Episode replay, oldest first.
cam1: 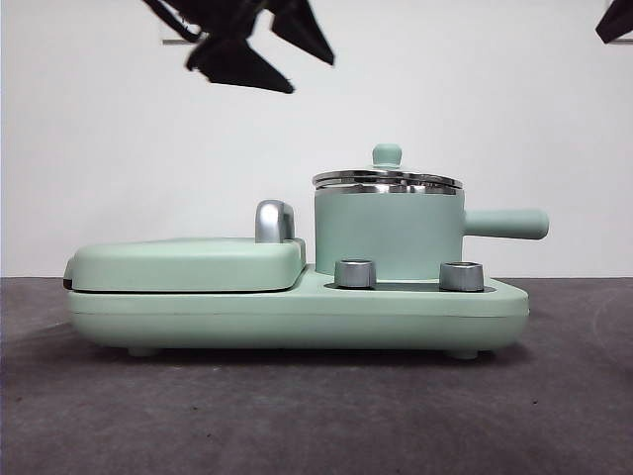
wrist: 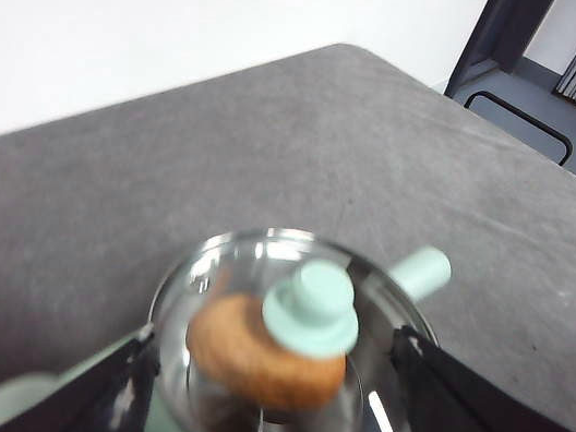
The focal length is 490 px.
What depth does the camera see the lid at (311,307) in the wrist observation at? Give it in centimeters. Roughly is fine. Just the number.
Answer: 23
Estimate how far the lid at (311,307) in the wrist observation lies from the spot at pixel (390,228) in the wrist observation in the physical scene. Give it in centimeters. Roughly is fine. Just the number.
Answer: 36
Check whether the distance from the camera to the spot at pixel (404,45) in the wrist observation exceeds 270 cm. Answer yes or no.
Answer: No
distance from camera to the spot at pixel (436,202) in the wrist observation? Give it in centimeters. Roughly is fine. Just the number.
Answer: 63
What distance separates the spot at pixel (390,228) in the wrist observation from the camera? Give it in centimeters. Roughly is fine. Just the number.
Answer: 57
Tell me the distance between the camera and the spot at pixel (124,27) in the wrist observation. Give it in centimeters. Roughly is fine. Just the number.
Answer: 56
